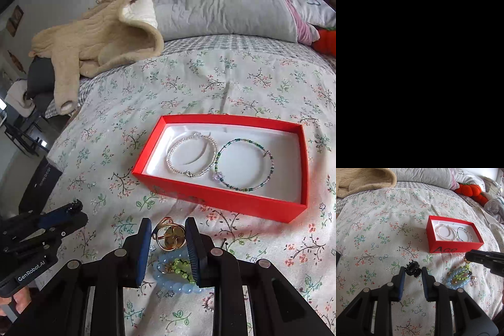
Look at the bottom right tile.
**Question:** please estimate depth for the spot at (448, 277)
Answer in a sentence.
**Answer:** Relative to the camera, the spot at (448, 277) sits at a depth of 19.2cm.

**Question:** Give the 3D distance separating the spot at (448, 277) and the spot at (368, 225). Answer in a sentence.
**Answer:** The actual distance between the spot at (448, 277) and the spot at (368, 225) is close to 29.4cm.

**Question:** does the spot at (368, 225) exceed 38cm in distance from the camera
(Y/N)
**Answer:** N.

**Question:** What distance separates the spot at (459, 282) from the camera? Answer in a sentence.
**Answer:** The spot at (459, 282) has a depth from the camera of 18.1cm.

**Question:** Checking: how far is the spot at (414, 309) from my camera right now? Answer in a sentence.
**Answer:** Along the camera's viewing axis, the spot at (414, 309) is 13.9cm out.

**Question:** How far is the spot at (390, 295) from me, looking through this camera? Answer in a sentence.
**Answer:** The spot at (390, 295) appears at a camera distance of 6.5cm.

**Question:** Find which of the spot at (406, 286) and the spot at (455, 228) lies farther from the camera. Answer in a sentence.
**Answer:** Ranking the spot at (406, 286) and the spot at (455, 228) by depth, the farther comes out as the spot at (455, 228).

